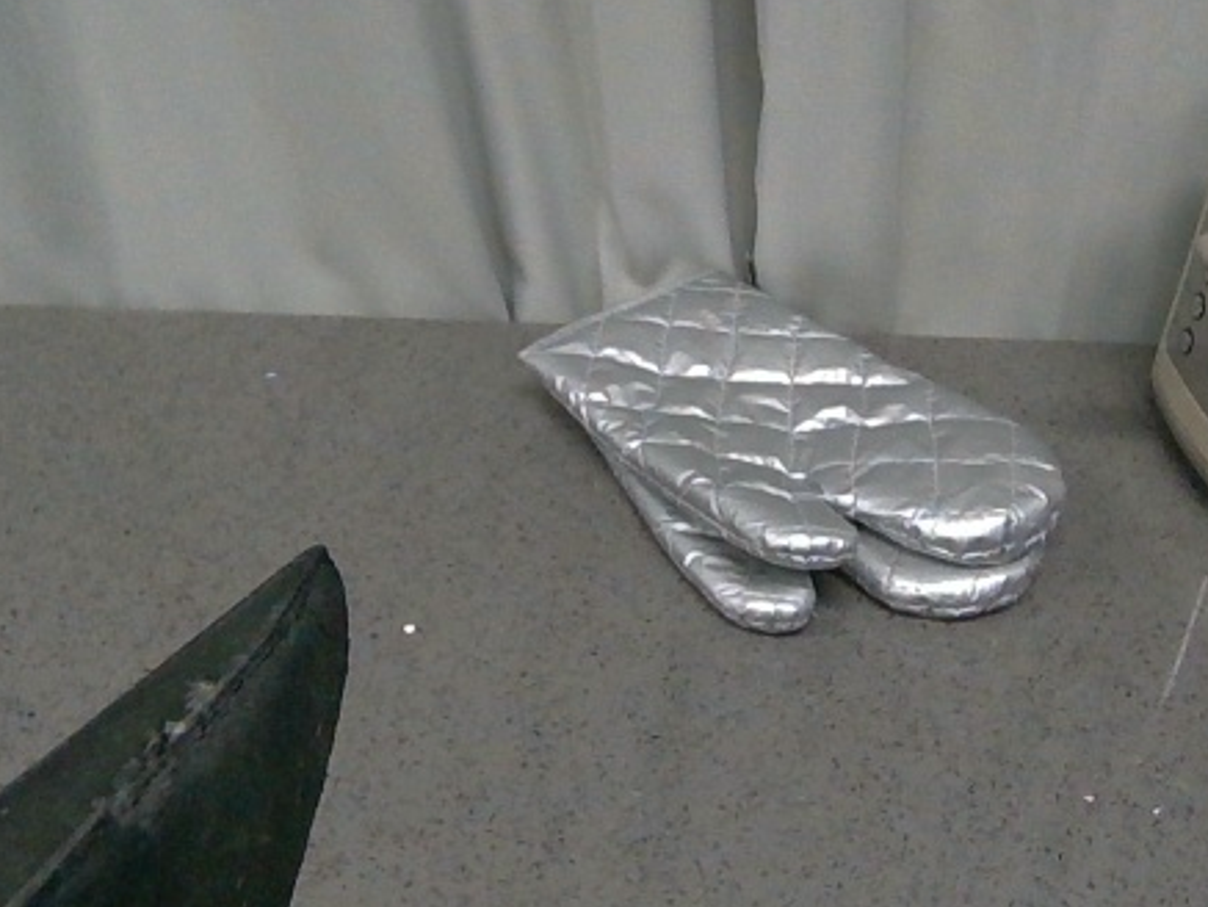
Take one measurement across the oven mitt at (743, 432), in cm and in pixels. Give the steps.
True span ~ 27.8 cm
Opposite edges: (554, 335), (1026, 578)
Span in pixels = sqrt((1026 - 554)**2 + (578 - 335)**2) = 531 px
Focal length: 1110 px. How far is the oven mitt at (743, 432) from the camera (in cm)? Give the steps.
Distance from the camera = focal length * true span / span in pixels = 1110 * 27.8 / 531 = 58.1 cm
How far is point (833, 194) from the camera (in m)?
0.632
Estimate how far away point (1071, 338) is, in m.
0.695
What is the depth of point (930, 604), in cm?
48.6
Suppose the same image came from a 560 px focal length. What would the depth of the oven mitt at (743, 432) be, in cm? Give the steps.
Distance from the camera = focal length * true span / span in pixels = 560 * 27.8 / 531 = 29.3 cm
